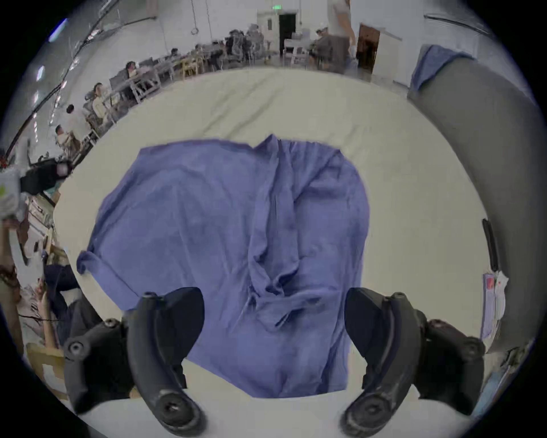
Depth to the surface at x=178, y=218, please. Somewhere near 23.7 centimeters.
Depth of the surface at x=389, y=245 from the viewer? Maybe 20.5 centimeters.
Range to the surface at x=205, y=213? Approximately 24.0 centimeters.
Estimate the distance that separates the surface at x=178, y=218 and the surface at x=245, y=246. It's about 12.6 centimeters.
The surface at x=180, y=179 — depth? 27.9 centimeters or so.
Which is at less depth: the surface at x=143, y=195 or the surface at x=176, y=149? The surface at x=143, y=195 is closer.
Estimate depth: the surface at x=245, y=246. The depth is 21.6 centimeters.
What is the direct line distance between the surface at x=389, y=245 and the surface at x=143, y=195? Straight line: 46.4 centimeters.
